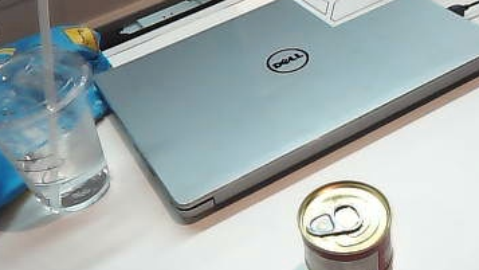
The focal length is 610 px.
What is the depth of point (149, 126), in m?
0.53
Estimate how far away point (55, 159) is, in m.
0.45
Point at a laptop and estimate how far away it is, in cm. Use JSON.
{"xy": [240, 101], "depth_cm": 53.4}
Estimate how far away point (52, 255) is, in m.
0.46
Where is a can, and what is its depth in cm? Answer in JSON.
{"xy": [345, 218], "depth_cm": 35.2}
